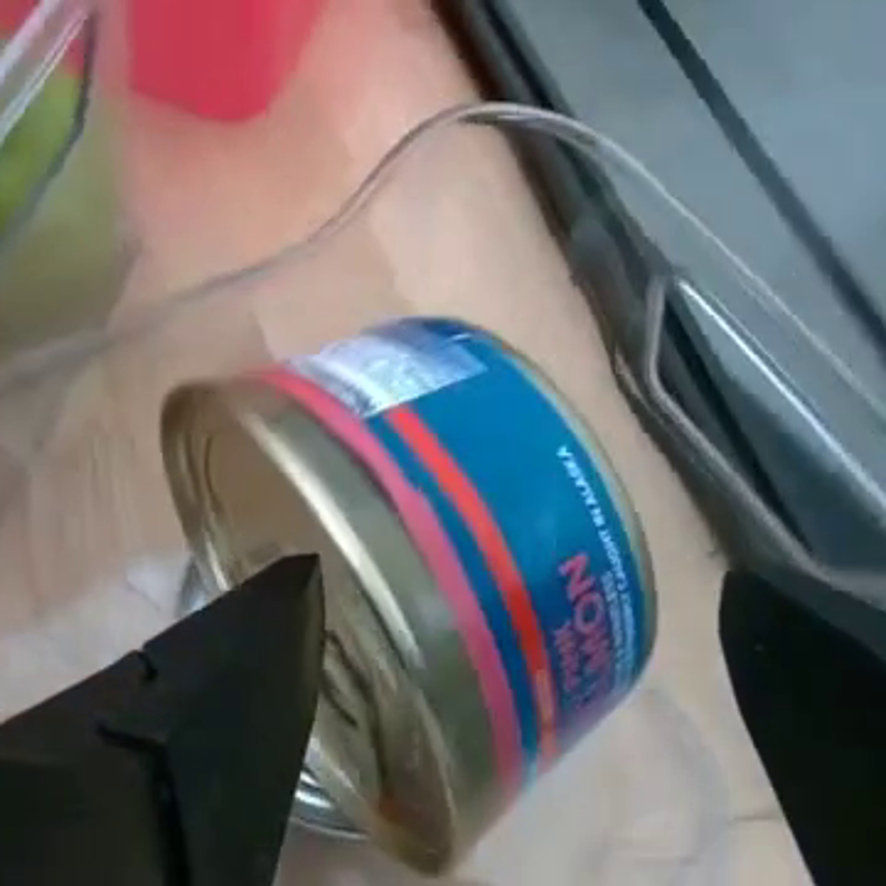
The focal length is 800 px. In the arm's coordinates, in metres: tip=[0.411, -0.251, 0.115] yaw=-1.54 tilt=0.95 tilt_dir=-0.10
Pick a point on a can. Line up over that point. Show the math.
Can: pixel (397, 456)
Spot straight below the gripper: (518, 580)
Offset right in the image ≈ -0.019 m
Offset up in the image ≈ 0.010 m
Image right, in the arm's axes = (cos(yaw), sin(yaw)) = (cos(-1.54), sin(-1.54)) = (0.031, -1.000)
Image up, in the arm's axes = (-sin(yaw), cos(yaw)) = (1.000, 0.031)
Move = offset right × image right + offset up × image up = -0.019 × (0.031, -1.000) + 0.010 × (1.000, 0.031) = (0.009, 0.019) m
New position = tip + move = (0.411, -0.251) + (0.009, 0.019) = (0.420, -0.232) m
Distance to move = √(0.009² + 0.019²) = 0.021 m
Already lined up (within 0.02 m)? 0.021 ≥ 0.02, so no
